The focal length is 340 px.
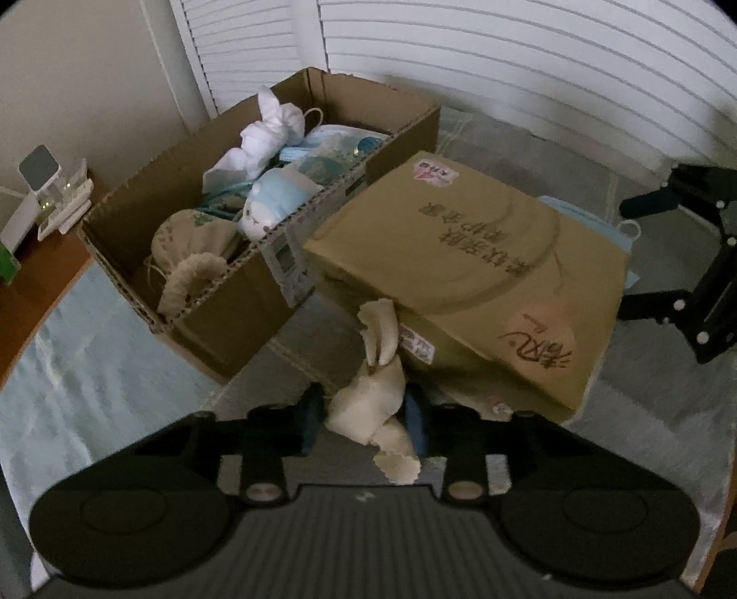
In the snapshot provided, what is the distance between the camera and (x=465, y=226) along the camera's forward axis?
14.1 centimetres

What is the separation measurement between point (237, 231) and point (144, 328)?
9.8cm

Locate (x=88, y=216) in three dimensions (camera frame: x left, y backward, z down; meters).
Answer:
(0.181, -0.165, -0.061)

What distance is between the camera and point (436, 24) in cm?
25.9

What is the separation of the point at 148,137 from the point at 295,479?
863mm

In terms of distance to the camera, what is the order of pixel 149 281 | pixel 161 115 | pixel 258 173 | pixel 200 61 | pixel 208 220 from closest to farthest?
1. pixel 208 220
2. pixel 149 281
3. pixel 258 173
4. pixel 200 61
5. pixel 161 115

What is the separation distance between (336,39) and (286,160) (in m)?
0.260

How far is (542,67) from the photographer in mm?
233

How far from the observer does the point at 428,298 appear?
0.125 metres

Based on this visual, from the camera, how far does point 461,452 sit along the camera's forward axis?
0.074 m

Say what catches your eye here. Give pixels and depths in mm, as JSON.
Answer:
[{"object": "tan kraft-wrapped package", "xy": [465, 267], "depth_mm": 129}]

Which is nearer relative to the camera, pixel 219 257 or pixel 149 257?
pixel 219 257

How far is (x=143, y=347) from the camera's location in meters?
0.195

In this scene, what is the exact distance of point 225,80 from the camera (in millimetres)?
583

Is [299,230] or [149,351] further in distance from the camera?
[149,351]

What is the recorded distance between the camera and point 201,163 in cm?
22.0

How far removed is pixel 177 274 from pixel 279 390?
0.080 m

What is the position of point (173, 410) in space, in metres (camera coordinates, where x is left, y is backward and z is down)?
(0.111, -0.172, 0.059)
